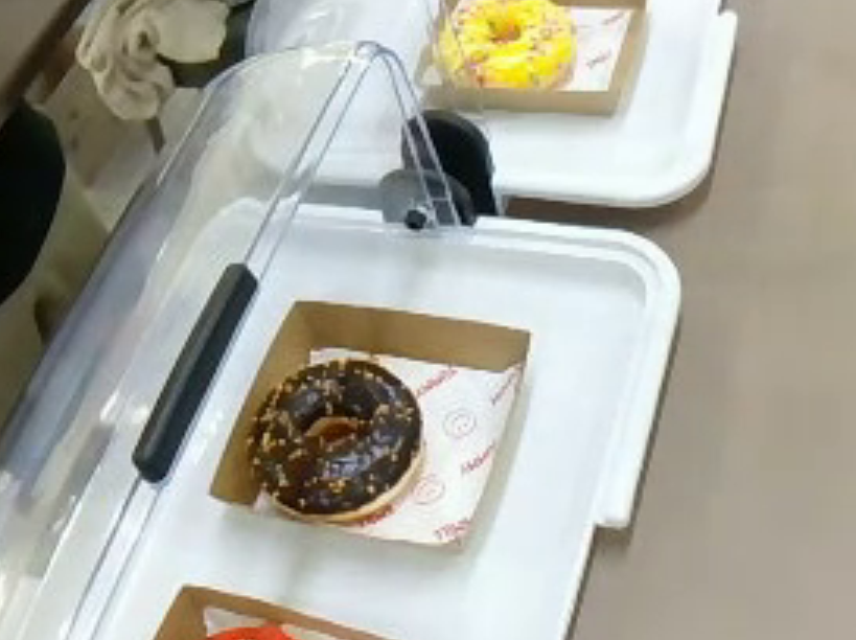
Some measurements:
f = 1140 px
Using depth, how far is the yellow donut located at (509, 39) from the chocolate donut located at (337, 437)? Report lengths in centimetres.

About 31.7 centimetres, straight-line.

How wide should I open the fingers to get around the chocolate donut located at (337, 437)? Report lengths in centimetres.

9.1 centimetres

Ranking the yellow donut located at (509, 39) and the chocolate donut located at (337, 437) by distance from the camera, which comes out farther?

The yellow donut is the farther one.

